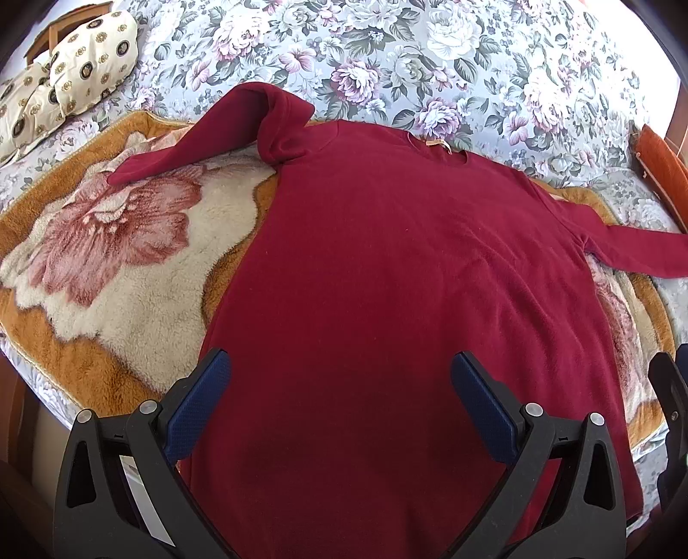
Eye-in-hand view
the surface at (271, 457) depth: 0.102 m.
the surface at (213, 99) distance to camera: 0.366 m.
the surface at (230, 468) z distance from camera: 0.095 m.
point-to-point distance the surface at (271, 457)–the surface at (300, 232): 0.147 m.
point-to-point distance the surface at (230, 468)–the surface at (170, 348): 0.081 m.
